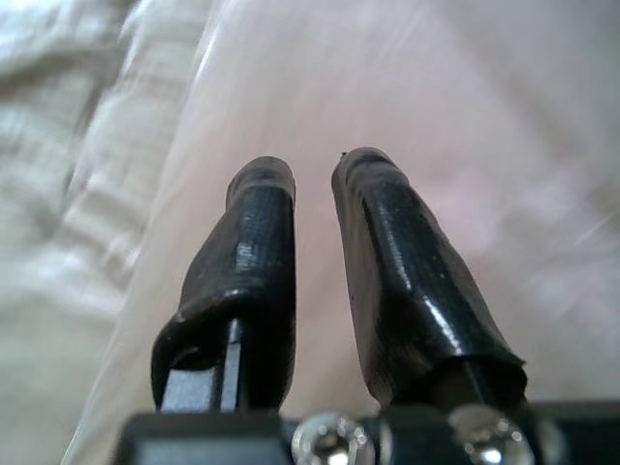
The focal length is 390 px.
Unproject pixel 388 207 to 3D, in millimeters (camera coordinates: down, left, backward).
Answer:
(-3, -13, -67)

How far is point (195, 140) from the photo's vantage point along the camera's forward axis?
0.605 feet

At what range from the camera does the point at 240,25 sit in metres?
0.22

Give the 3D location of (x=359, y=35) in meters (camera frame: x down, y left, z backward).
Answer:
(-0.100, -0.026, -0.203)

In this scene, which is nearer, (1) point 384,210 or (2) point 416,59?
(1) point 384,210

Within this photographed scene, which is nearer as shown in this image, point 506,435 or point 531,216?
point 506,435

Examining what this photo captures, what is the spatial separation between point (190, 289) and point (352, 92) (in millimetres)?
143

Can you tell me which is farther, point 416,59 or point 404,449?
point 416,59

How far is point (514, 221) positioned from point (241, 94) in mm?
138

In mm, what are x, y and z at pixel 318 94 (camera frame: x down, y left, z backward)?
(-63, -4, -186)

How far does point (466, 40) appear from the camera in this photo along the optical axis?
206 millimetres

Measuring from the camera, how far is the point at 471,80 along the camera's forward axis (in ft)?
0.64

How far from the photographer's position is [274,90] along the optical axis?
190mm

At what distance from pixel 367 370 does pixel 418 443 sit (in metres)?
0.02

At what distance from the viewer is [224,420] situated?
0.06 meters

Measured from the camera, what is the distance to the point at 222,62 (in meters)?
0.20

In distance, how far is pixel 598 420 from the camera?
5.6 centimetres

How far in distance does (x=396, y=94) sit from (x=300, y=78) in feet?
0.15

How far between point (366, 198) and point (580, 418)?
4.6cm

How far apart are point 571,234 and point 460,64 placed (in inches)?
3.85

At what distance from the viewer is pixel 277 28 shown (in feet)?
0.69
